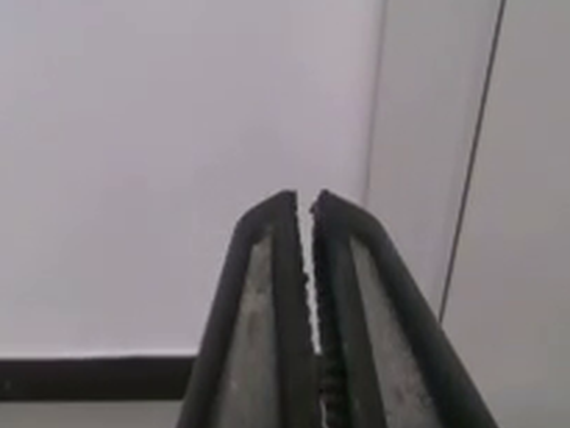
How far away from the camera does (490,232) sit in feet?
1.675

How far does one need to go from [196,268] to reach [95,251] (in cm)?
9.0

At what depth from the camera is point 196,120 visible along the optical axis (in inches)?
28.26

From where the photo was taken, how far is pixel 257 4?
0.668 metres

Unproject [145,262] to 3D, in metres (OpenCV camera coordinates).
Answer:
(-0.125, 0.044, 0.795)

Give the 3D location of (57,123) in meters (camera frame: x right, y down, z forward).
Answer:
(-0.181, -0.070, 0.706)

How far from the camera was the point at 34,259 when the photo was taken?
0.781 metres

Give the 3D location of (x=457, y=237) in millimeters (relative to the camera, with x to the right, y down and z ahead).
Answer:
(94, 14, 510)

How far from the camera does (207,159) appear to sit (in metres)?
0.739

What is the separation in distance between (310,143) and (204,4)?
0.475 ft

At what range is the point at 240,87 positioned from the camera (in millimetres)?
704

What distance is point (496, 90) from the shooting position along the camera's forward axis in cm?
45.3

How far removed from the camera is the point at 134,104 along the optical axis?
703mm

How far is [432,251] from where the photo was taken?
530 mm
